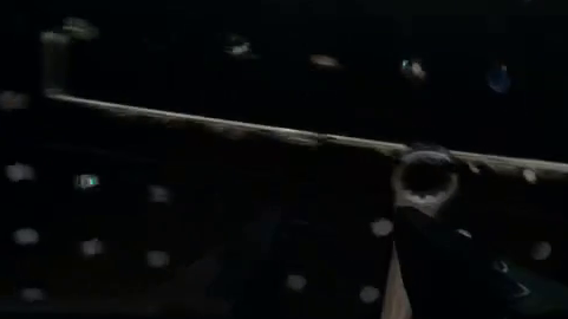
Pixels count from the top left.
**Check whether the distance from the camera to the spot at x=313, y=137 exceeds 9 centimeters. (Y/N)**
Y

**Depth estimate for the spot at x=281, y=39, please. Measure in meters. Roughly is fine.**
0.14 meters

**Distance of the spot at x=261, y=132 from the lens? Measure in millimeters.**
155 millimeters

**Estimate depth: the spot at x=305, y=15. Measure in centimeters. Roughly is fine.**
14 centimeters

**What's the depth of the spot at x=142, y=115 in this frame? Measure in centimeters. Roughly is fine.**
16 centimeters

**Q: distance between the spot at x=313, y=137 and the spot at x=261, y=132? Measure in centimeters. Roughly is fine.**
2 centimeters

